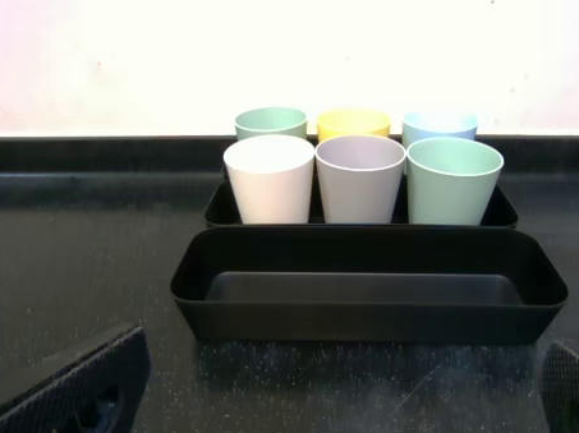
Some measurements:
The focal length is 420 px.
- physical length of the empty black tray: 10.4in.
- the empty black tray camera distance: 12.9in.
